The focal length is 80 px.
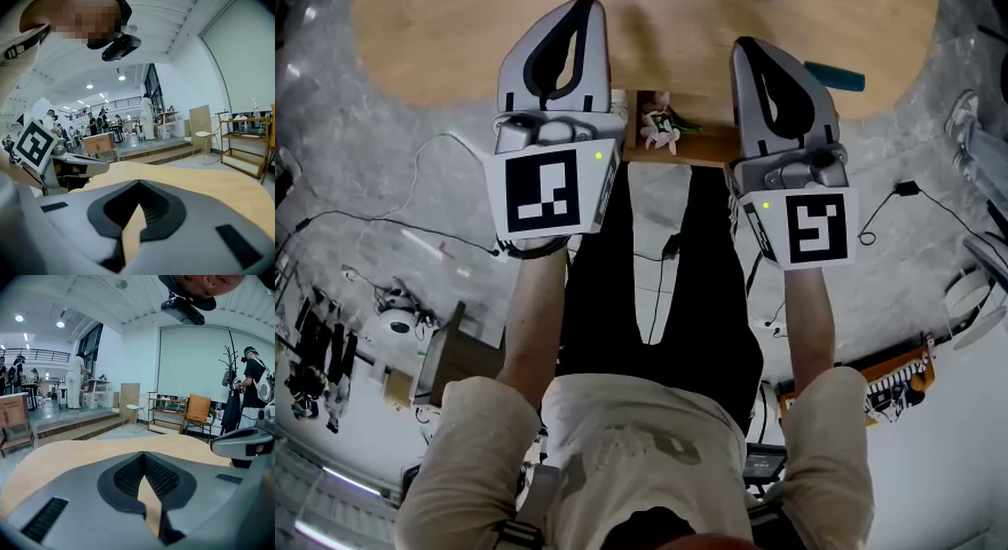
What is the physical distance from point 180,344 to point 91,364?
12.460 ft

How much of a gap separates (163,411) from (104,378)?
5.879 ft

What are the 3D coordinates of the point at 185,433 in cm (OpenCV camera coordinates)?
(75.4, 33.7, 113.2)

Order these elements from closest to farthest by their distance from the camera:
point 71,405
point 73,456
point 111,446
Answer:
1. point 73,456
2. point 111,446
3. point 71,405

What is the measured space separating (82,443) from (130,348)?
2.405m

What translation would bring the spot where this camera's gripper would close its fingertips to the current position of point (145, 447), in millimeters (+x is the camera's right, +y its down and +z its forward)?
(25, 125, 284)

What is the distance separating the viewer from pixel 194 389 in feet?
4.710

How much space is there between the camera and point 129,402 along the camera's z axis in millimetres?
2066

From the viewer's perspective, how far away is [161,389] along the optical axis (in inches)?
71.86

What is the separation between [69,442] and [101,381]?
6.334ft

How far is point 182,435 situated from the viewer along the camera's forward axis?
519 mm

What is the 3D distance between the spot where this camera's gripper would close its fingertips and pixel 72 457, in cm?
36.6

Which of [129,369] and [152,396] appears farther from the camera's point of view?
[129,369]

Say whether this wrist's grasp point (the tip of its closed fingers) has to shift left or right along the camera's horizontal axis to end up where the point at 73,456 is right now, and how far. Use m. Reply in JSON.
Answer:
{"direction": "left", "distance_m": 0.295}

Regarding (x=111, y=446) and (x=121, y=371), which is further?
(x=121, y=371)

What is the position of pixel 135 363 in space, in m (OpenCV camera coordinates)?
(-0.060, -1.218, 1.862)

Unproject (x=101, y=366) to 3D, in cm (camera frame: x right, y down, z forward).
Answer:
(-128.7, -163.0, 257.4)

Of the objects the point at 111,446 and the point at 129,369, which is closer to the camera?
the point at 111,446

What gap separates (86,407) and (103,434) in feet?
4.239

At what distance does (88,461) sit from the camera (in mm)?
274

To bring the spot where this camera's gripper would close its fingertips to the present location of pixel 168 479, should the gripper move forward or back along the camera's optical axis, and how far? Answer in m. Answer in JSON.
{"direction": "back", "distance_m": 0.047}

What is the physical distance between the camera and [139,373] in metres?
1.839

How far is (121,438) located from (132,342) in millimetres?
2372

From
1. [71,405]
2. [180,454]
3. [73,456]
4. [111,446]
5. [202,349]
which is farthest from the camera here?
[71,405]

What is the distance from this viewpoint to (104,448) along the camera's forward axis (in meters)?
0.363

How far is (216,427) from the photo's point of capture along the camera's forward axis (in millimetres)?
1150

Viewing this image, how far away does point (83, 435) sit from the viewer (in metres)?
1.085
